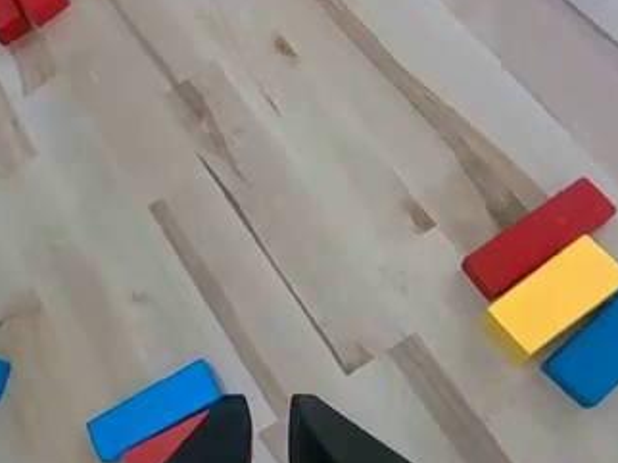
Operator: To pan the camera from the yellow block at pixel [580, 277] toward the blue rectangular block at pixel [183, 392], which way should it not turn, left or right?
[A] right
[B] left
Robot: A
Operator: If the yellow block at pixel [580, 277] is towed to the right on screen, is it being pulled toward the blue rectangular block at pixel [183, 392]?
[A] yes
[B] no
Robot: B
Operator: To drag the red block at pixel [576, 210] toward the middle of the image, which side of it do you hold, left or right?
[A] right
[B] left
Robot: B
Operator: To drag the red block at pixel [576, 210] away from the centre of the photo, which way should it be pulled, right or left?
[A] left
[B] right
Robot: B
